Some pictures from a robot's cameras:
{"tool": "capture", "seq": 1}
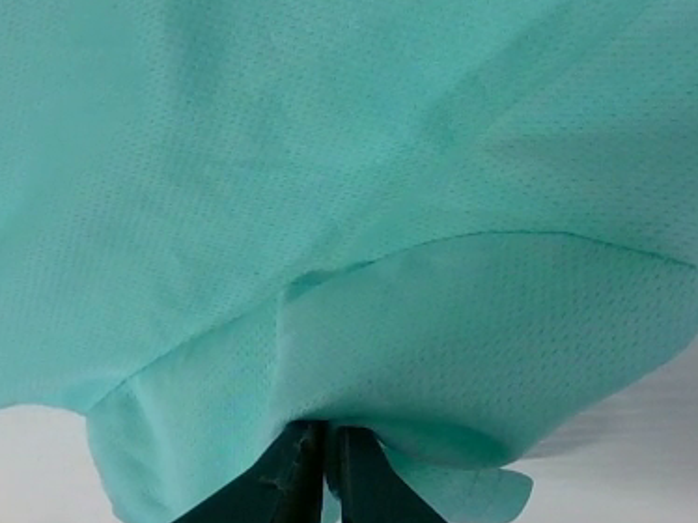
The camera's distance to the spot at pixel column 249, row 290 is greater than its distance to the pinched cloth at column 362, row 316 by 2.8 cm.
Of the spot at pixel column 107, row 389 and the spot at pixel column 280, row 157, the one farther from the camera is the spot at pixel column 107, row 389.
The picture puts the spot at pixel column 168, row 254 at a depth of 17.7 cm.
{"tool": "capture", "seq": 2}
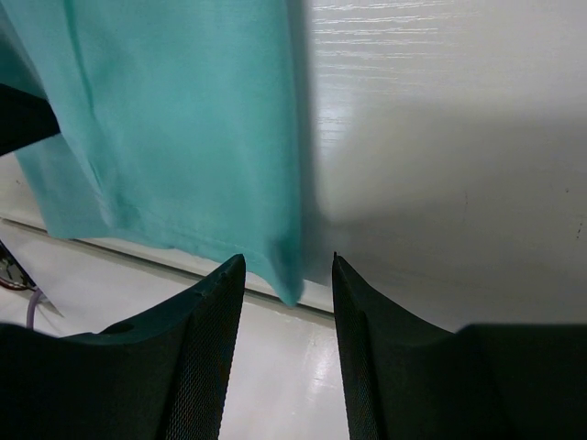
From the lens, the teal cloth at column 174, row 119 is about 15.2 cm away.
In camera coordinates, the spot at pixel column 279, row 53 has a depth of 11.4 cm.
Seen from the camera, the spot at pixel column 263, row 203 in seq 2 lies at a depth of 15.1 cm.
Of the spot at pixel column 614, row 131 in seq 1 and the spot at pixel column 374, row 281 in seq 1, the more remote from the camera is the spot at pixel column 374, row 281 in seq 1.
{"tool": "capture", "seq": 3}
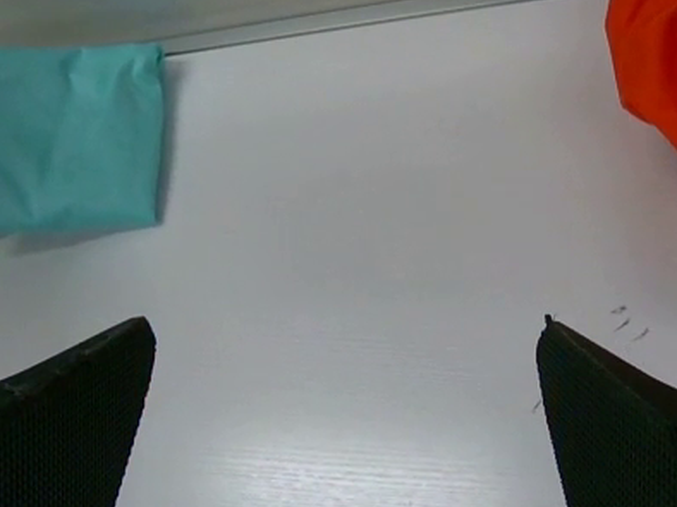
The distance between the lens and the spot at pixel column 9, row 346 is 65.9 cm.
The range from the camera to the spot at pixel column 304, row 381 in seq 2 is 22.1 cm.
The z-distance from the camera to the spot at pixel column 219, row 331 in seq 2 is 10.6 cm.
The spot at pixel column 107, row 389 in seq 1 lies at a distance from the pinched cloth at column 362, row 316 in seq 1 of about 10.0 cm.
